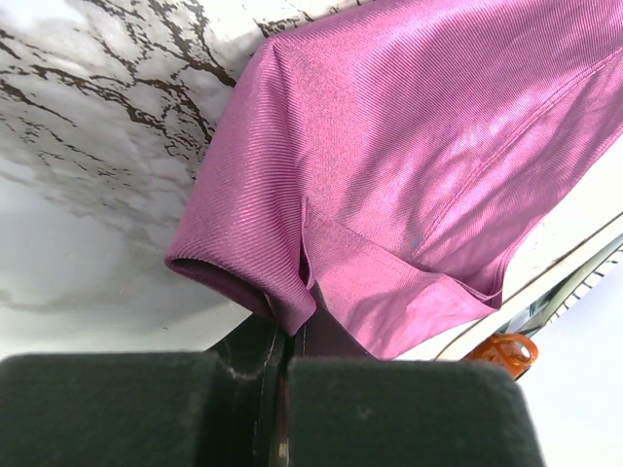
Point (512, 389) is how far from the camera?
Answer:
~1.2 in
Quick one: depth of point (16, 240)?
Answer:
~3.3 in
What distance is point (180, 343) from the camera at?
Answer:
~5.7 in
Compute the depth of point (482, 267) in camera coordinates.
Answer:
~9.9 in
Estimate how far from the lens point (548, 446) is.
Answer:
~28.6 in
